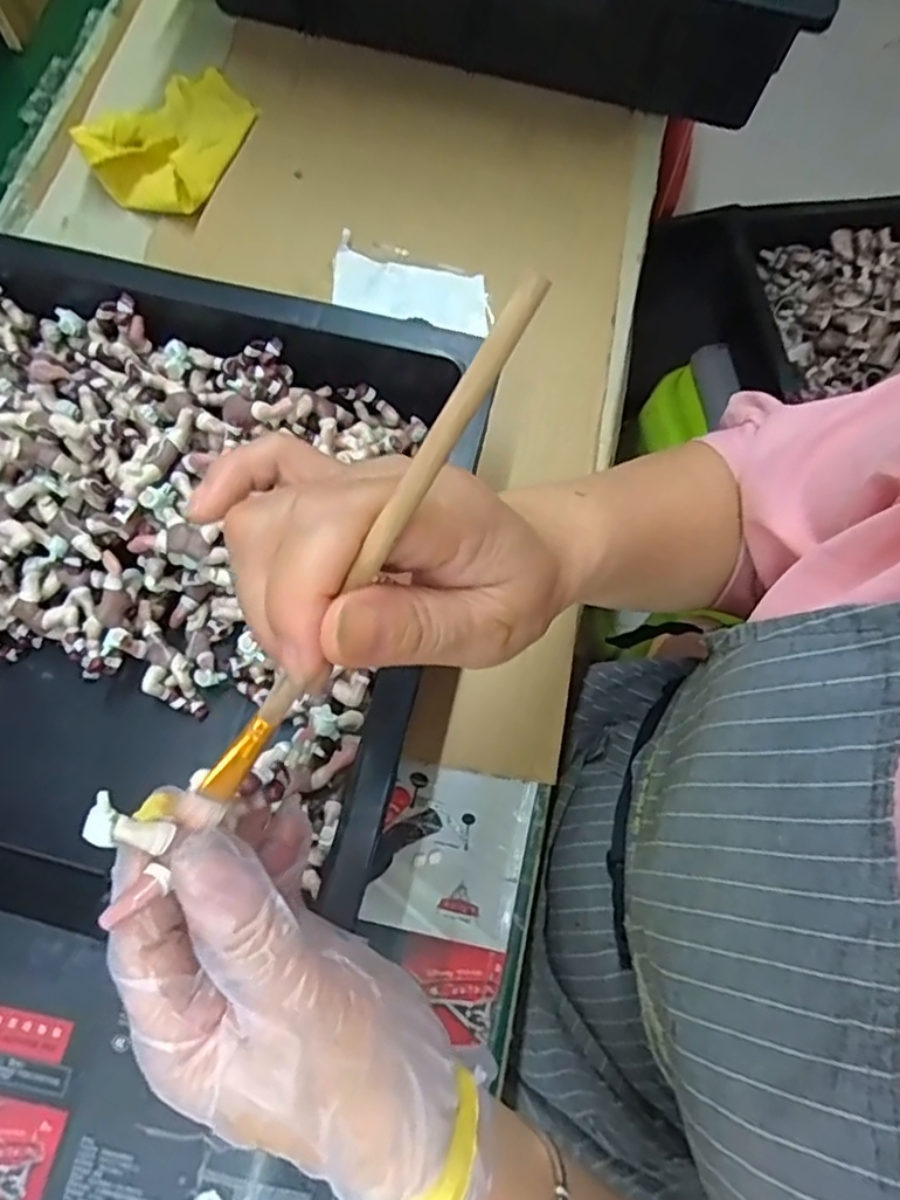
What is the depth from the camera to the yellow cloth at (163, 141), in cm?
47.4
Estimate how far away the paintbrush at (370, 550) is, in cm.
16.5
